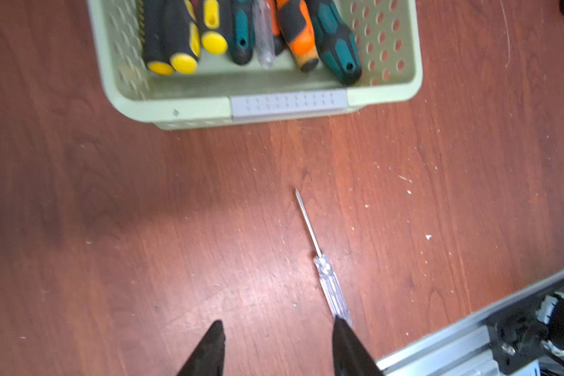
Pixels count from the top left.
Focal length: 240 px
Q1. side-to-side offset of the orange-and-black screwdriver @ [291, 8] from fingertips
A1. right: 0.3 inches

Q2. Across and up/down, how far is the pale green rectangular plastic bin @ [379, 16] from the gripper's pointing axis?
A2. right: 3.5 inches, then up: 4.7 inches

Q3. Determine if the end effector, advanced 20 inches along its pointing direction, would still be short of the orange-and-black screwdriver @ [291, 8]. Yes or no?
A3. no

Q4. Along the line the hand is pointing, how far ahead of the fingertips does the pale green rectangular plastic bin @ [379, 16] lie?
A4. 7.7 inches

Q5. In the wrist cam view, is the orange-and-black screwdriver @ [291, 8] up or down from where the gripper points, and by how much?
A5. up: 4.9 inches

